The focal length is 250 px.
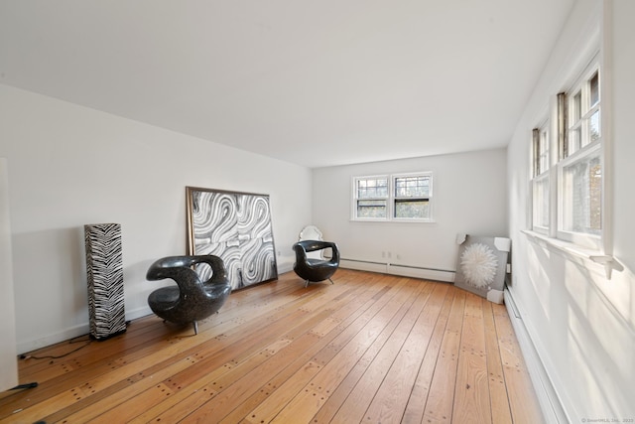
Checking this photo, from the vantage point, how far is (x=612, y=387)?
0.94m

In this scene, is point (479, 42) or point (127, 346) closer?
point (479, 42)

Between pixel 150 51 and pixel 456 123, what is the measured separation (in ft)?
10.5

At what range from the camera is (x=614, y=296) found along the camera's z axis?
940mm

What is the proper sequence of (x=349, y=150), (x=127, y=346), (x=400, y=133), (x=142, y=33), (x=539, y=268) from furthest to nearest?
(x=349, y=150) > (x=400, y=133) > (x=127, y=346) > (x=539, y=268) > (x=142, y=33)

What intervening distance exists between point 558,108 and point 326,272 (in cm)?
348

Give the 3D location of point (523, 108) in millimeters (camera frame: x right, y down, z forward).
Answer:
(2201, -1103, 2623)

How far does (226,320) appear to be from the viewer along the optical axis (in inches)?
117

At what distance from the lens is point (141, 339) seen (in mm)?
2557

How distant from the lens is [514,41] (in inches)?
62.6

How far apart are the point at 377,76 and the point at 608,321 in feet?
6.48

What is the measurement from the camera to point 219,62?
6.03 feet

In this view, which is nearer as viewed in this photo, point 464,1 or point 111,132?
point 464,1

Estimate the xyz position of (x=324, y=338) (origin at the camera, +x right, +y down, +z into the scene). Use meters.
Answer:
(0.08, 1.32, 2.57)

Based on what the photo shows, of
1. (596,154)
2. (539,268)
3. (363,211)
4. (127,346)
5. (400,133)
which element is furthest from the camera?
(363,211)

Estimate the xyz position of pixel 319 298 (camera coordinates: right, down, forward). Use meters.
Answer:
(0.04, 1.32, 3.76)

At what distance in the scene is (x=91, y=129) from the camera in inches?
106

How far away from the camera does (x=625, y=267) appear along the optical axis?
86 cm

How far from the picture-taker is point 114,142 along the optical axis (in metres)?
2.86

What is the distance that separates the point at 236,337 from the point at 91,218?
6.72 feet

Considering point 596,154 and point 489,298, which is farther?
point 489,298

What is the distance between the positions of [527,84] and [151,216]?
429 centimetres

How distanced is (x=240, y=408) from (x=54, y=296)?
2311 millimetres
